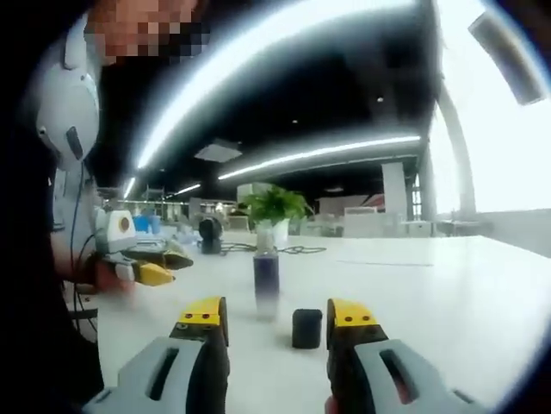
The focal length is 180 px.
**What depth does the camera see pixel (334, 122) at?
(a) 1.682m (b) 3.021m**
(b) 3.021m

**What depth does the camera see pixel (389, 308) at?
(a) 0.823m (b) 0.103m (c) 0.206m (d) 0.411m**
(c) 0.206m

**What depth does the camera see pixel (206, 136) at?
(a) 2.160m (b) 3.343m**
(b) 3.343m

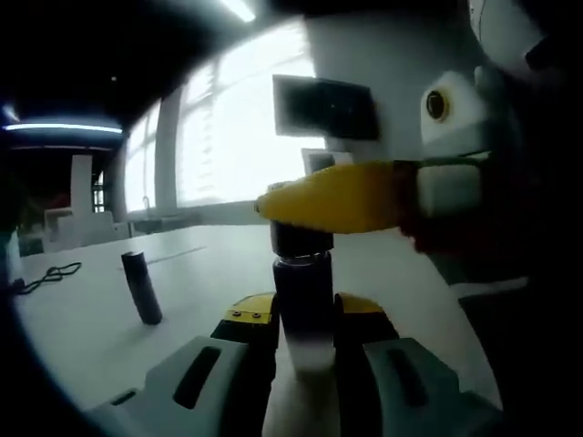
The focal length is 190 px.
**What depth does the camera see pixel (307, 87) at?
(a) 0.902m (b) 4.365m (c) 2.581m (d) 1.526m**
(a) 0.902m

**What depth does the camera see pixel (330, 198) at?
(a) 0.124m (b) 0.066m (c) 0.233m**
(b) 0.066m

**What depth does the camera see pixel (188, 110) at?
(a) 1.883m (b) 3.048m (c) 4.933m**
(a) 1.883m

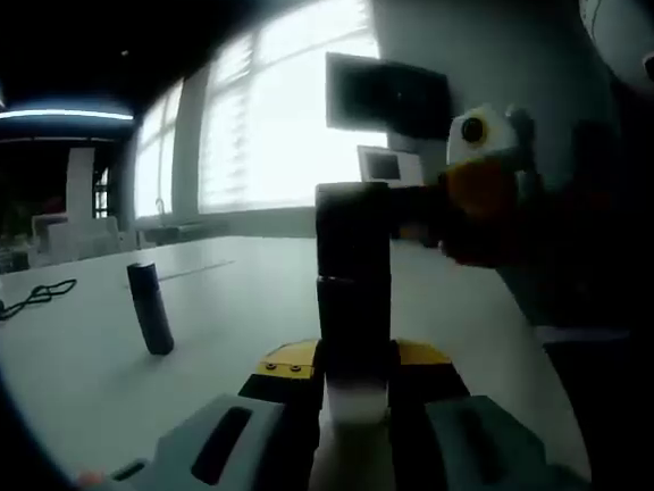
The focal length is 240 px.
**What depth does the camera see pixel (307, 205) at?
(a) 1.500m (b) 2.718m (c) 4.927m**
(a) 1.500m

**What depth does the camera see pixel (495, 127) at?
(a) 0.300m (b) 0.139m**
(b) 0.139m

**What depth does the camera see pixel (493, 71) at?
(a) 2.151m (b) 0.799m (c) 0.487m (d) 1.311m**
(b) 0.799m

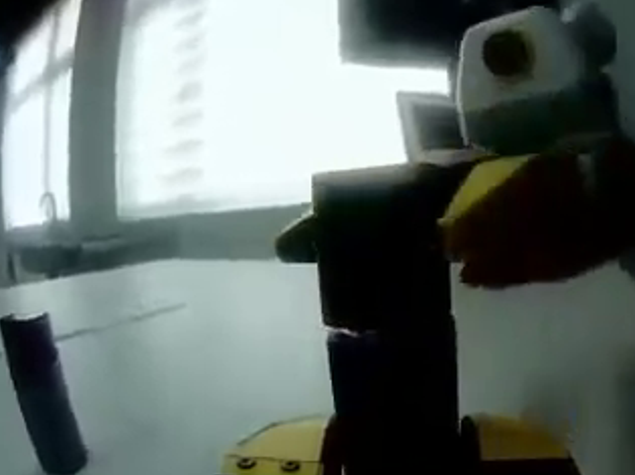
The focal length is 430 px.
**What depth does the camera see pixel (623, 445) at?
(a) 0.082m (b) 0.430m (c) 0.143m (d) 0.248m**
(c) 0.143m

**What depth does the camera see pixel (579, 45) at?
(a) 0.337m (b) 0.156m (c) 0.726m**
(b) 0.156m

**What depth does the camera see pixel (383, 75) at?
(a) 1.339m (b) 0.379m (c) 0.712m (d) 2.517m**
(a) 1.339m

